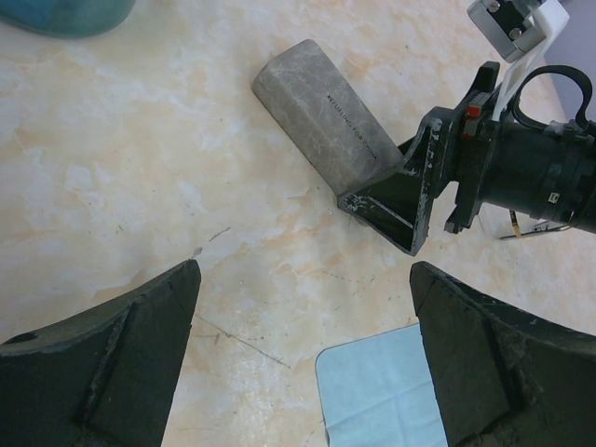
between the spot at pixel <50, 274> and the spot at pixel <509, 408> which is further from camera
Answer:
spot at pixel <50, 274>
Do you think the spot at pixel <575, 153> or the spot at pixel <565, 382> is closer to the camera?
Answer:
spot at pixel <565, 382>
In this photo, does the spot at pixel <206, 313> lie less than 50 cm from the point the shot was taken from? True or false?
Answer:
true
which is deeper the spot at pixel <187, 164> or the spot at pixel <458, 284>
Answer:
spot at pixel <187, 164>
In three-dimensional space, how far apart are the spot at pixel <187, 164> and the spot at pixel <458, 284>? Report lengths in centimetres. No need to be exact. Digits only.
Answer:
20
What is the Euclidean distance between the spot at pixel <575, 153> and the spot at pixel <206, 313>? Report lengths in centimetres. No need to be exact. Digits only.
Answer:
24
